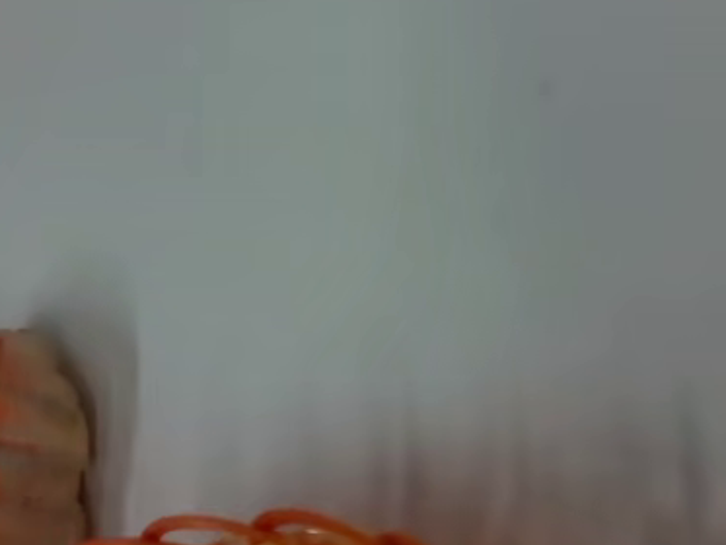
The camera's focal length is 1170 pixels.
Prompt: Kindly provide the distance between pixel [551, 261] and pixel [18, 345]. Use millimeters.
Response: 169

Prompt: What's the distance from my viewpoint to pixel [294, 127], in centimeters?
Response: 27.6

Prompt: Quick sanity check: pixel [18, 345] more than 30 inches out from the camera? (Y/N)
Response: N.

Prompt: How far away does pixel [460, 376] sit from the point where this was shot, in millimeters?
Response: 239

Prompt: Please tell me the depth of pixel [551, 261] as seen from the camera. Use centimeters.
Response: 22.5

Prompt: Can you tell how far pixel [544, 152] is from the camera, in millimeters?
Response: 227

